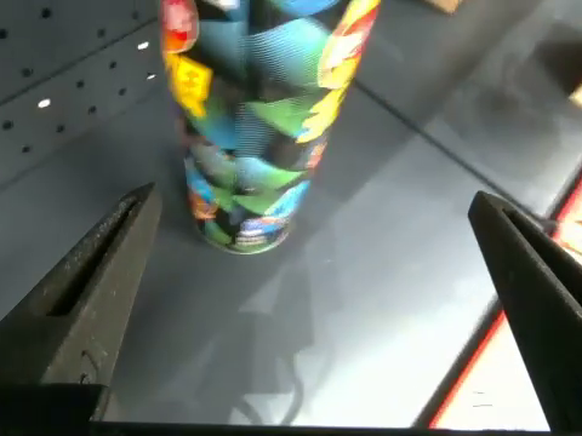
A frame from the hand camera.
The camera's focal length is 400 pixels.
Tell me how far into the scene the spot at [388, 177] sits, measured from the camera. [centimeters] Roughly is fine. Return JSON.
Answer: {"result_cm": 30}
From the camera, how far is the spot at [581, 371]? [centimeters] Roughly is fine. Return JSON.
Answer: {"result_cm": 8}
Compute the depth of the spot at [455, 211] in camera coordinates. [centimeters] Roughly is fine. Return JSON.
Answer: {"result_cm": 30}
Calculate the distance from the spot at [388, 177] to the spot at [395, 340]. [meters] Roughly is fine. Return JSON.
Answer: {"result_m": 0.12}
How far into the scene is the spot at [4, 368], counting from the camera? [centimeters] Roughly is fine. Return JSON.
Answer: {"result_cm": 6}
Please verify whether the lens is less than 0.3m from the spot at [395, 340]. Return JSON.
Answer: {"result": true}
